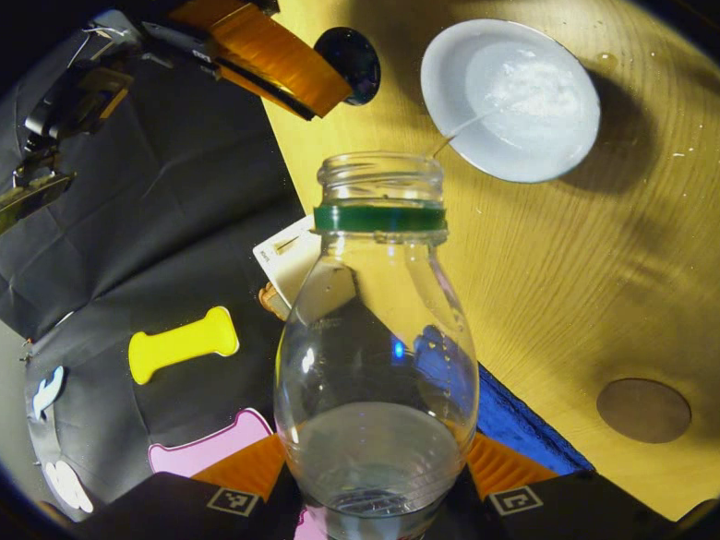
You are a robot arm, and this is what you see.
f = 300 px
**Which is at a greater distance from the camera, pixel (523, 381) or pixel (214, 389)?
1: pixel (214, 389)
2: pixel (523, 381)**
1

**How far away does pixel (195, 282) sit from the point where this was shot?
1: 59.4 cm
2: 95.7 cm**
1

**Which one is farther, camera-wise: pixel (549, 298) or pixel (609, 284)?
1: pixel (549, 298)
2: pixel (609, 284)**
1

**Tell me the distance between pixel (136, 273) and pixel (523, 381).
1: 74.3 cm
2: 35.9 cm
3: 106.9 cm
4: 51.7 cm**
1

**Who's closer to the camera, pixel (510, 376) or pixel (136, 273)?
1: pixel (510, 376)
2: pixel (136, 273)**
1

